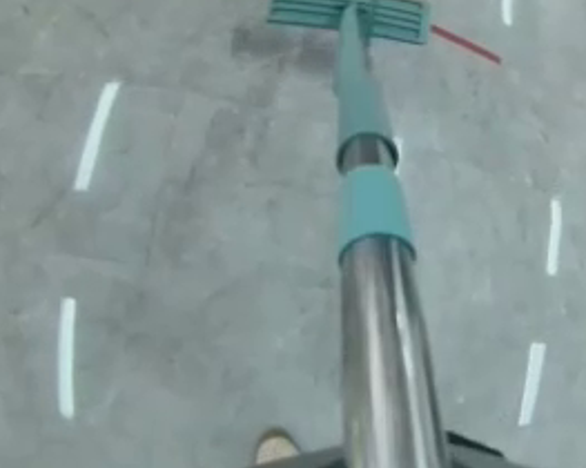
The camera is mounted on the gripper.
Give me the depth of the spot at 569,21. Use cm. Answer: 91.5
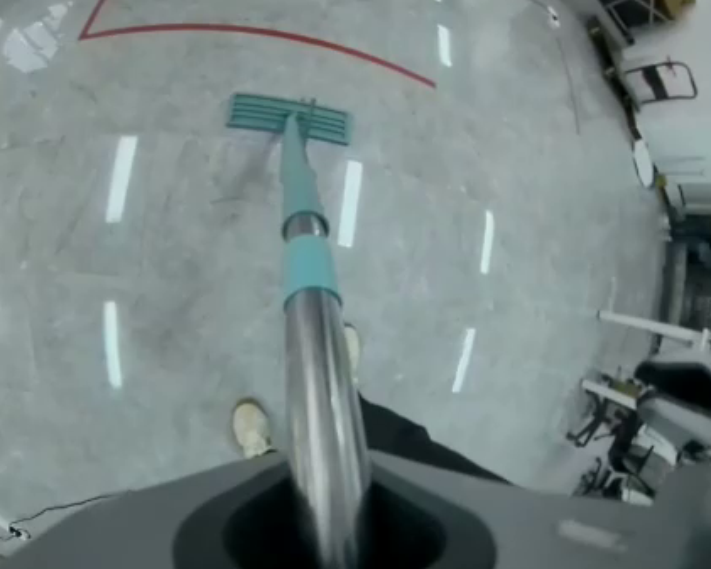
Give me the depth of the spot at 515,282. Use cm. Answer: 97.7
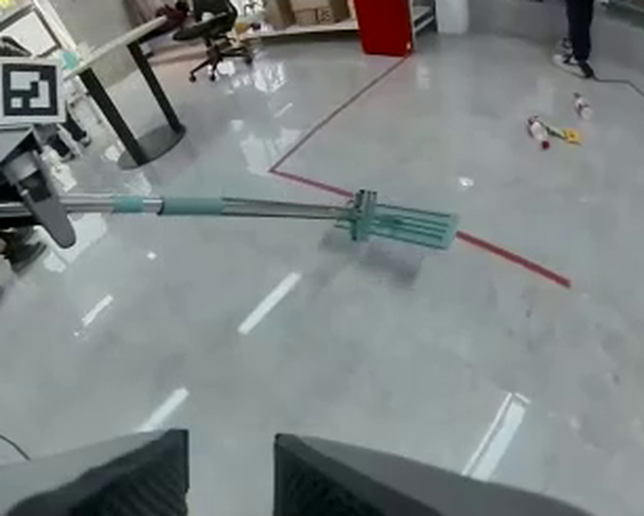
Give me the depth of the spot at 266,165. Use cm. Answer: 136.4
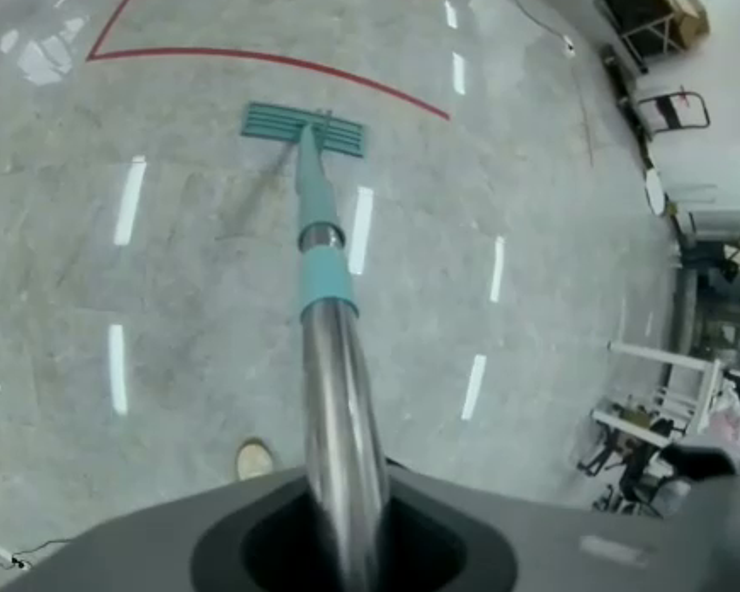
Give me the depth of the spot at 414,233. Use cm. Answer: 75.9
